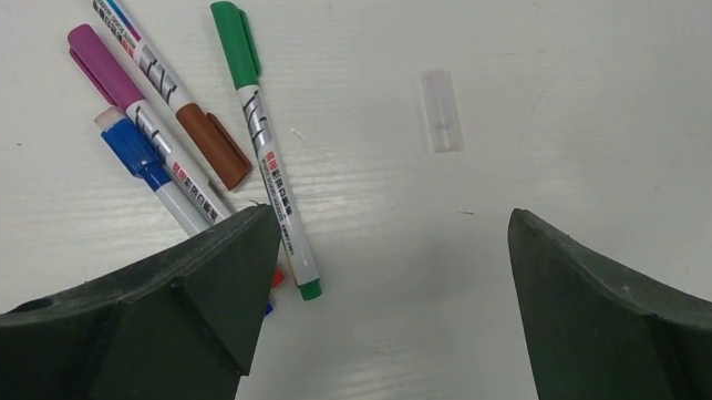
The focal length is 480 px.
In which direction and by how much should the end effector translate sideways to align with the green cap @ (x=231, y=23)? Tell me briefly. Best guess: 7.6 cm left.
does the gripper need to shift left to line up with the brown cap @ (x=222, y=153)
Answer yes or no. yes
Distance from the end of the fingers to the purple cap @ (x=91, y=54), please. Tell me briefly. Around 15.6 cm to the purple cap @ (x=91, y=54).
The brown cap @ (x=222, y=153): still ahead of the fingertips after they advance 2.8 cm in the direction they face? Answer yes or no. yes
